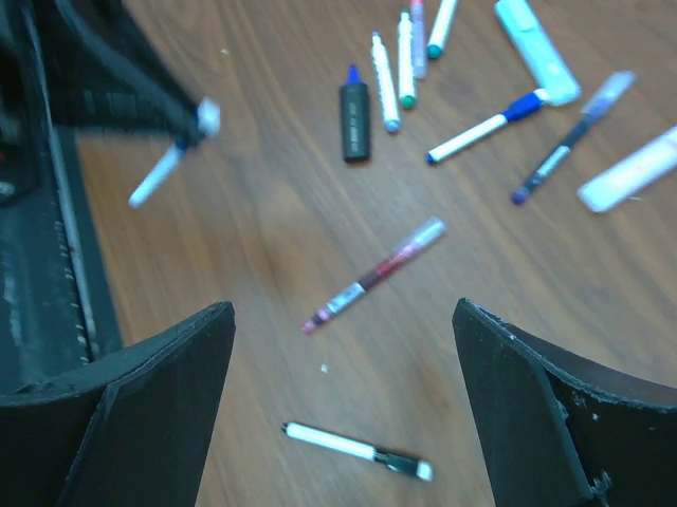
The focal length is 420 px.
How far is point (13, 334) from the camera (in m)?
0.392
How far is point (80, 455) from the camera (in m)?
0.065
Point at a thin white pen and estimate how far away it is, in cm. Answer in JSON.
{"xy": [379, 53], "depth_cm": 39.2}
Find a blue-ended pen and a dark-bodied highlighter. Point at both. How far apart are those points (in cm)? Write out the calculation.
Blue-ended pen: pixel (525, 106), depth ~ 34.0 cm
Dark-bodied highlighter: pixel (353, 94), depth ~ 37.3 cm
Difference in the image plane ~ 14.2 cm
Depth difference = 37.3 - 34.0 = 3.3 cm
Total distance = sqrt(difference in the image plane**2 + depth difference**2) = sqrt(14.2**2 + 3.3**2) = 14.6 cm
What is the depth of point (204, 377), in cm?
12.1
